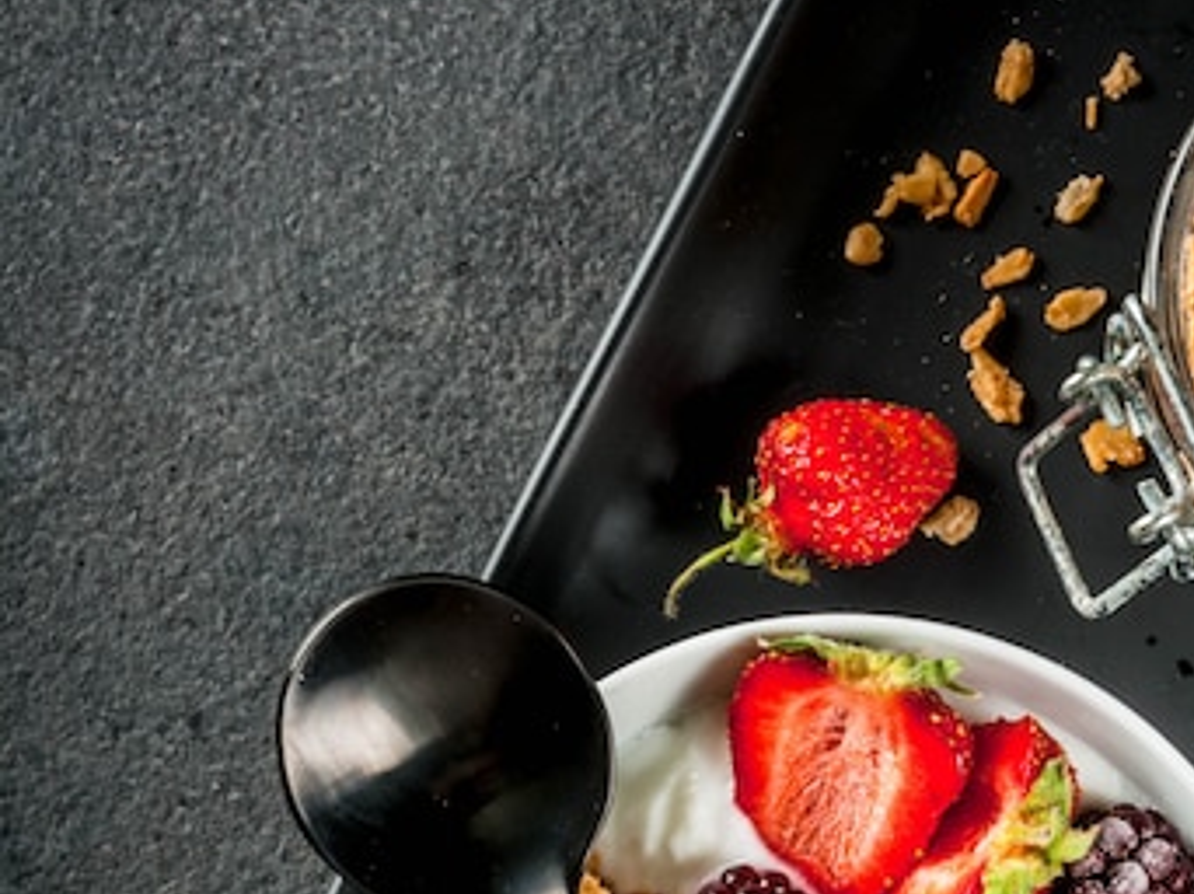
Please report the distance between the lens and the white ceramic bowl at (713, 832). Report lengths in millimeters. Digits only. 539
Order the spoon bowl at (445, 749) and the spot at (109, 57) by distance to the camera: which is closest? spoon bowl at (445, 749)
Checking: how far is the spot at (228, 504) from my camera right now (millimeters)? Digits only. 594
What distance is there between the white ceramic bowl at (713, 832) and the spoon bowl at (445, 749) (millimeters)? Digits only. 48
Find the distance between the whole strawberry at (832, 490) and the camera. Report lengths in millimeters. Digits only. 524
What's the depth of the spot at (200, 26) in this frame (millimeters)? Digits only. 597
